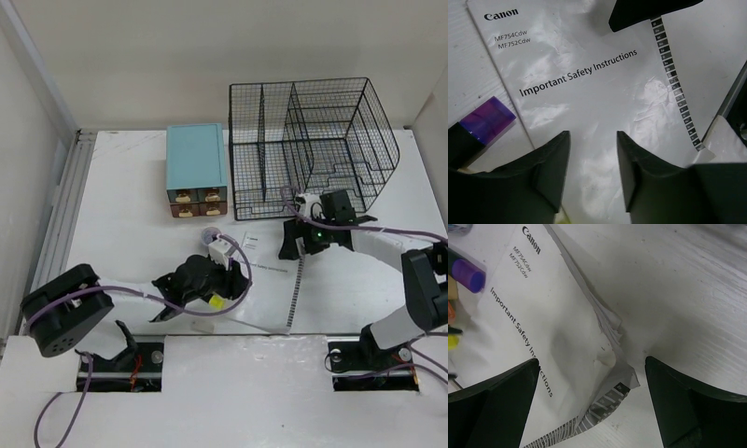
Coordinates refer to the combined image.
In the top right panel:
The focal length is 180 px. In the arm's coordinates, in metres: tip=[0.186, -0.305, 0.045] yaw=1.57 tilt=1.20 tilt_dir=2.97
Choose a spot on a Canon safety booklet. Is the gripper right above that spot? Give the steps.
Canon safety booklet: at (588, 93)
Going straight down, the gripper lands at: (577, 140)
Gap right in the image ≈ 0.011 m
Gap up in the image ≈ 0.052 m
Image right, in the arm's axes = (cos(yaw), sin(yaw)) = (cos(1.57), sin(1.57)) = (0.001, 1.000)
Image up, in the arm's axes = (-sin(yaw), cos(yaw)) = (-1.000, 0.001)
Move = gap right × image right + gap up × image up = 0.011 × (0.001, 1.000) + 0.052 × (-1.000, 0.001) = (-0.052, 0.011) m
New position = tip + move = (0.186, -0.305) + (-0.052, 0.011) = (0.134, -0.294) m
Distance to move = √((-0.052)² + 0.011²) = 0.053 m
Lined up (within 0.02 m)? 0.053 ≥ 0.02, so no
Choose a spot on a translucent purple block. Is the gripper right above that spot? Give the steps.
Translucent purple block: at (488, 119)
Going straight down, the gripper lands at: (577, 140)
Gap right in the image ≈ -0.078 m
Gap up in the image ≈ 0.011 m
Image right, in the arm's axes = (cos(yaw), sin(yaw)) = (cos(1.57), sin(1.57)) = (0.001, 1.000)
Image up, in the arm's axes = (-sin(yaw), cos(yaw)) = (-1.000, 0.001)
Move = gap right × image right + gap up × image up = -0.078 × (0.001, 1.000) + 0.011 × (-1.000, 0.001) = (-0.011, -0.078) m
New position = tip + move = (0.186, -0.305) + (-0.011, -0.078) = (0.175, -0.383) m
Distance to move = √((-0.011)² + (-0.078)²) = 0.079 m
Lined up (within 0.02 m)? 0.079 ≥ 0.02, so no
